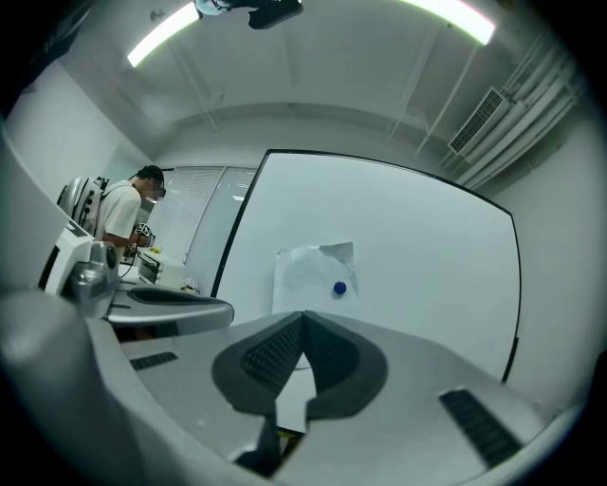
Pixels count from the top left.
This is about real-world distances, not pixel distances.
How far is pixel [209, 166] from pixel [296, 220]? 81.1 inches
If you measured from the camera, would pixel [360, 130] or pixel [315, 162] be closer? Pixel [315, 162]
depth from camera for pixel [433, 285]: 11.8 inches
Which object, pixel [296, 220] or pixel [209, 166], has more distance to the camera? Pixel [209, 166]
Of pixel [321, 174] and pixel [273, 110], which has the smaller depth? Pixel [321, 174]
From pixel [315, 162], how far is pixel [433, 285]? 20.5 inches
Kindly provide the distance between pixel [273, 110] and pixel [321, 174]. 91.4 inches
